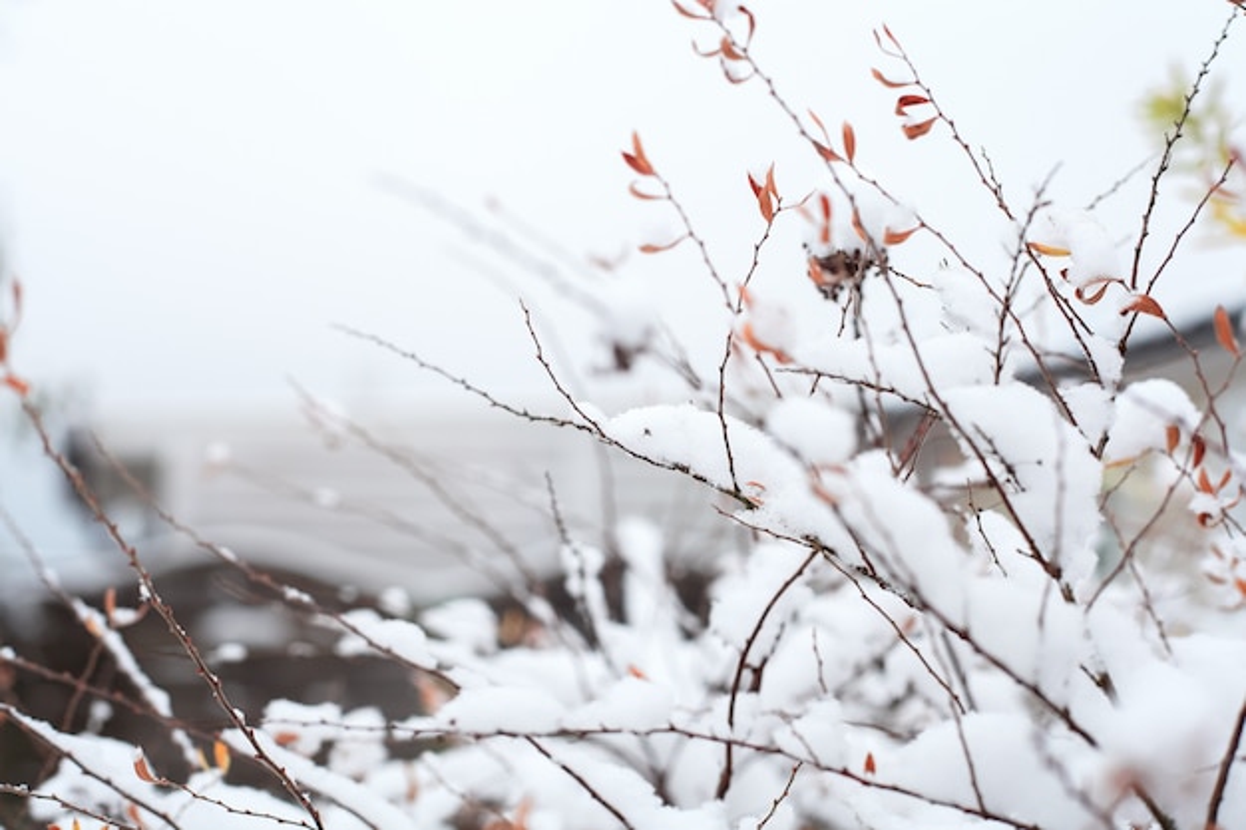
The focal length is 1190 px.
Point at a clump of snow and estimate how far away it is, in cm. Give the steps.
Pixel: (1149, 418)
Edge pixels: (1103, 454), (1183, 391)
Size in the image = √((1183 − 1103)² + (454 − 391)²) = 102 px
Physical size ≈ 6.0 cm
Distance from the camera = focal length × physical size ÷ size in the image = 1190 × 6.0 ÷ 102 = 70.0 cm
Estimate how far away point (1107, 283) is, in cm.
65.6
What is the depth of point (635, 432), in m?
0.639
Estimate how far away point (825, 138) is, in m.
0.686
